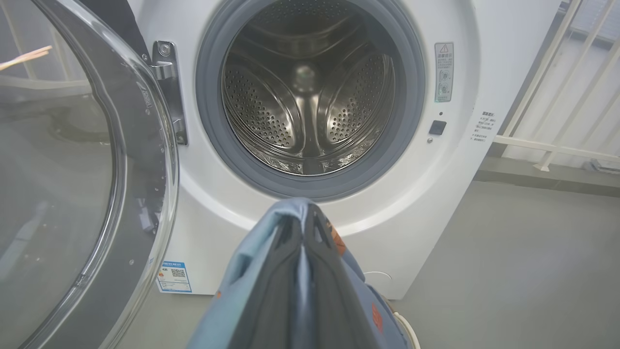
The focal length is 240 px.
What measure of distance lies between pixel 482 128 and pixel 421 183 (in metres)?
0.121

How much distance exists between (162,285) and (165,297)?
0.049 meters

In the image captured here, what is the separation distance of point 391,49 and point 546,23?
0.194 m

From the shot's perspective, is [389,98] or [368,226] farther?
[368,226]

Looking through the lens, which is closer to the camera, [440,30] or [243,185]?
[440,30]

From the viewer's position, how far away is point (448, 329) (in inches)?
21.44

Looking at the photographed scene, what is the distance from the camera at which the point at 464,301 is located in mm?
613

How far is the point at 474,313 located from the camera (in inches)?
23.09

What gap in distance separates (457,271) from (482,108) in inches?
22.22

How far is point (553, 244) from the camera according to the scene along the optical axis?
86.7cm

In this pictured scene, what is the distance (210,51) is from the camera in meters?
0.281

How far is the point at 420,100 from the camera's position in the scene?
337mm

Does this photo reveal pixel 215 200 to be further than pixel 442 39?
Yes

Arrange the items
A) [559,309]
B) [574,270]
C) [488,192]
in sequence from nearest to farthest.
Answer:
[559,309], [574,270], [488,192]

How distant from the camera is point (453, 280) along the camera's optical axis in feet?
2.191

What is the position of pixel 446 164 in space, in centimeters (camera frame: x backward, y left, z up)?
(-38.0, -21.7, 0.7)

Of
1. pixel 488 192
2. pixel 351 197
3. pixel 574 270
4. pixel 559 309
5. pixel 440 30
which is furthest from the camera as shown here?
pixel 488 192

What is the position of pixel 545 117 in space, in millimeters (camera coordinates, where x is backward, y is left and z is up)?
(-1132, -1156, 252)

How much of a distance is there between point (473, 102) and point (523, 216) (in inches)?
39.80

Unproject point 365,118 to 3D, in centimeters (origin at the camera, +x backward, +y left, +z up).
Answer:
(-38.4, -8.9, 8.0)

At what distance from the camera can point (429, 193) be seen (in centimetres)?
40.6

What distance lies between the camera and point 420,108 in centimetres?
34.4

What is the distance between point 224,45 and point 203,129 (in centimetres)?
11.3
